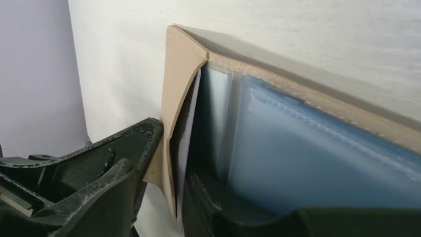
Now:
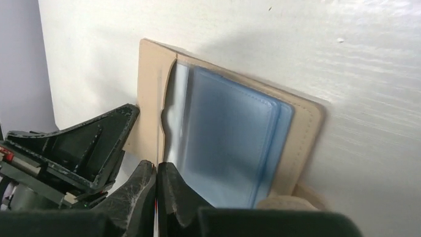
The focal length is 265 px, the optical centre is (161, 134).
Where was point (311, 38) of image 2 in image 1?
out of view
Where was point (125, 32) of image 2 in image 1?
[150, 20]
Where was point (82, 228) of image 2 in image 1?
on the gripper
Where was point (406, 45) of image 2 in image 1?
out of view
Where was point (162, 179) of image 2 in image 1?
on the gripper
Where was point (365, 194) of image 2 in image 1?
out of view
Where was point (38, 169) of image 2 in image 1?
[25, 213]
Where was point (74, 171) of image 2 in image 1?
hidden
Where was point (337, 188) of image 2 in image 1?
out of view
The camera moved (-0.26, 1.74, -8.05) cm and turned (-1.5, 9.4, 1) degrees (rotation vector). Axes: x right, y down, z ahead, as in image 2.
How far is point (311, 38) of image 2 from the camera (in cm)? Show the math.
Same point in image 1: out of view, so can't triangulate
Depth ≈ 11.6 cm
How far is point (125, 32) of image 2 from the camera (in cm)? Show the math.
Same point in image 1: (150, 20)
Lens distortion: small
Corrected for the turn = (150, 20) rotated by (1.5, -9.4, -1) degrees = (103, 10)
Parallax in x = 103 - 125 = -22 px
Pixels from centre = 103 - 161 = -58 px
Depth = (focal length · move right - pixels from centre · move ahead) / parallax = (265 · (-0.26) - (-58) · (-8.05)) / (-22) = (-68.9 - 466.9) / (-22) = -535.8 / (-22) = 24.4 cm
